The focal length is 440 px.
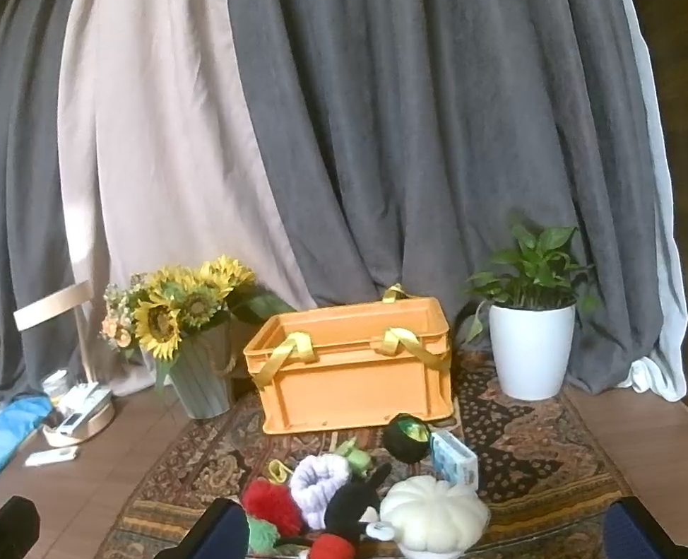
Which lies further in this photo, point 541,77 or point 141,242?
point 141,242

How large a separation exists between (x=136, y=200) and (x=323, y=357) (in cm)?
53.7

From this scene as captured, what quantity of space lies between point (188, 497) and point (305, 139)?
589 mm

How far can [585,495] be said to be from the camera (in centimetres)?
38.9

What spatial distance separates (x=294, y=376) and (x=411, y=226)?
312mm

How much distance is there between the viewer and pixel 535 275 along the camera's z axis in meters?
0.58

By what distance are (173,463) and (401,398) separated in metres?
0.38

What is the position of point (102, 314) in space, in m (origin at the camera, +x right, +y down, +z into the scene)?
(-0.581, 0.052, 0.926)

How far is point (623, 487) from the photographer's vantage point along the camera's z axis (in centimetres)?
38.3

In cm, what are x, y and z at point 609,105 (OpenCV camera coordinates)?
(37.1, -28.4, 53.0)

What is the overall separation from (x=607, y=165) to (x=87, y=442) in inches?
40.79

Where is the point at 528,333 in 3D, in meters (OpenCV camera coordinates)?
(0.268, 0.073, 0.594)

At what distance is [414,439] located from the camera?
0.50 metres

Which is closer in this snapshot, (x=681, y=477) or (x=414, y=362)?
(x=681, y=477)

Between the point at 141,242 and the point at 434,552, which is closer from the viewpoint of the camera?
the point at 434,552

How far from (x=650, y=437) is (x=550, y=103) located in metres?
0.54

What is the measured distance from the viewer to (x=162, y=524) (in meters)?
0.46

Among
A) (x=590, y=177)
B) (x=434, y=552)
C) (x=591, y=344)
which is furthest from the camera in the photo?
(x=591, y=344)

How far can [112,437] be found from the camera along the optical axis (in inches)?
28.56

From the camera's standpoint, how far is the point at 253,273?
77.9cm

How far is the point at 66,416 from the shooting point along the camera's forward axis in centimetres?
74.9

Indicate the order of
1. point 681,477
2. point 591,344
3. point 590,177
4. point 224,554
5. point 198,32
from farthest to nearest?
1. point 198,32
2. point 591,344
3. point 590,177
4. point 681,477
5. point 224,554

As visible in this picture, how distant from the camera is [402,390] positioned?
61.0 cm
